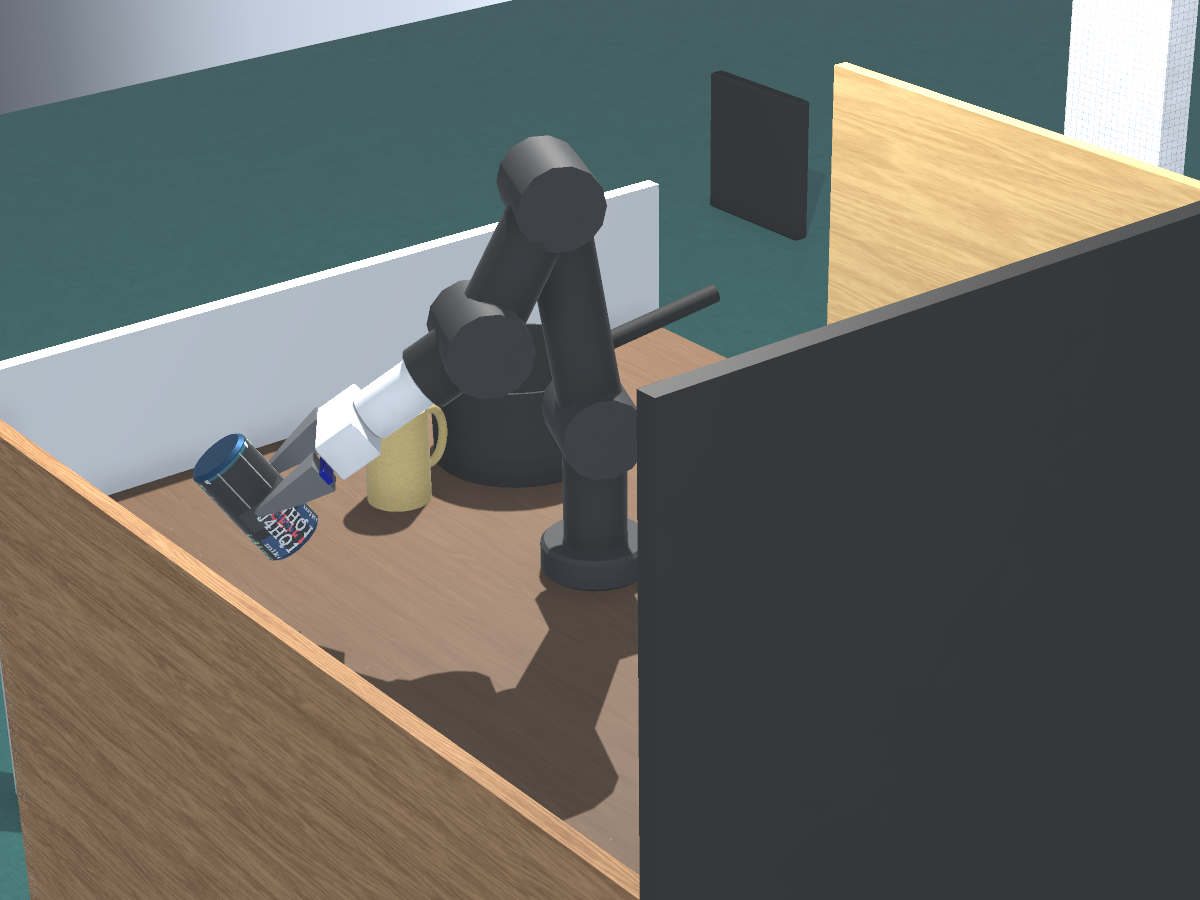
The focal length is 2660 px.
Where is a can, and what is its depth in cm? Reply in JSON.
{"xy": [246, 490], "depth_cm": 260.6}
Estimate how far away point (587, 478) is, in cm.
269.6
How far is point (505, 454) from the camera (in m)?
2.928
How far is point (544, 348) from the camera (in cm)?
307.8
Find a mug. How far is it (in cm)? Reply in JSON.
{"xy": [406, 465], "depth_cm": 287.4}
